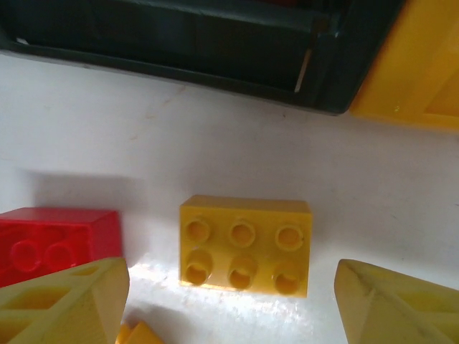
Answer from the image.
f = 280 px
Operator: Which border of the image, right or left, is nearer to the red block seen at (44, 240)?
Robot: left
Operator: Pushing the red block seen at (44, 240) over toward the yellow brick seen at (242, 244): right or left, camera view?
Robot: right
